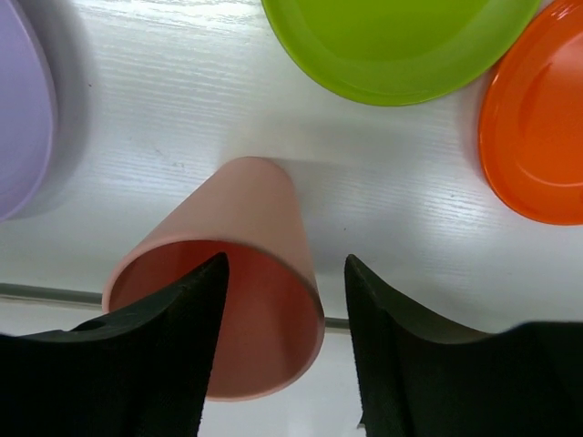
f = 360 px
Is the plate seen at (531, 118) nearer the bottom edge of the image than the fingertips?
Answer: No
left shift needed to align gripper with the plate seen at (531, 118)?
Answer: No
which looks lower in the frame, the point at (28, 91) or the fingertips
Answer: The fingertips
